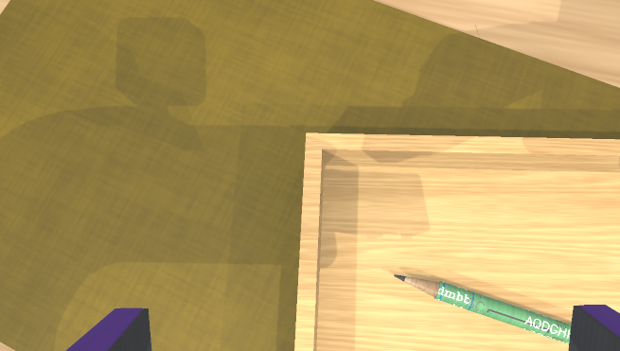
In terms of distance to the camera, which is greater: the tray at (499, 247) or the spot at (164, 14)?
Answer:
The spot at (164, 14)
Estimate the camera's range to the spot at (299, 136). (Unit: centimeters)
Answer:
23.0 centimeters
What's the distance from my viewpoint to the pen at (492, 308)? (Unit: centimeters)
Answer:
18.8 centimeters
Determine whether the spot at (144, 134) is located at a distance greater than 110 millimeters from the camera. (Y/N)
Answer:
Y
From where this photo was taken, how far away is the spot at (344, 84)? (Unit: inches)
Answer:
9.3 inches
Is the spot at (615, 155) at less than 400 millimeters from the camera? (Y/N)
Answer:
Y
